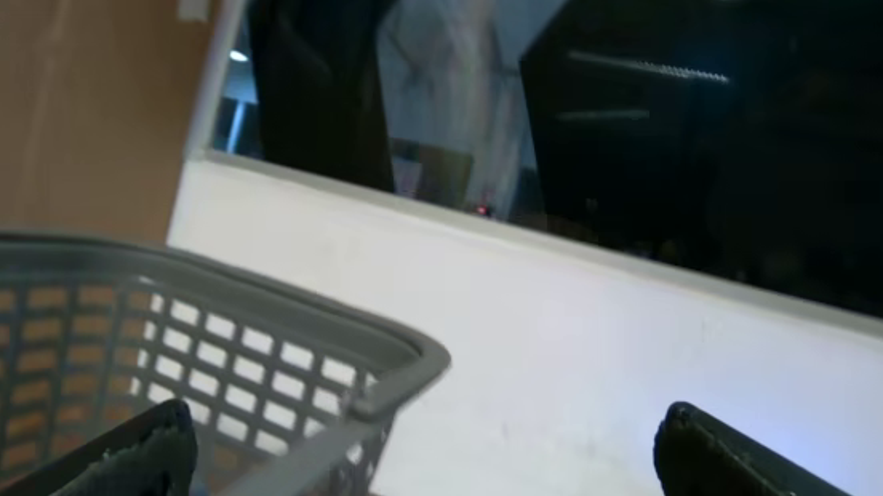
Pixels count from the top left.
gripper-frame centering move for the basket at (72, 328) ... Left by 25.8 centimeters, down by 14.9 centimeters
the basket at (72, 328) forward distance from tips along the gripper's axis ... 24.2 centimeters
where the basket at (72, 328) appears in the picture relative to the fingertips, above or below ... Above
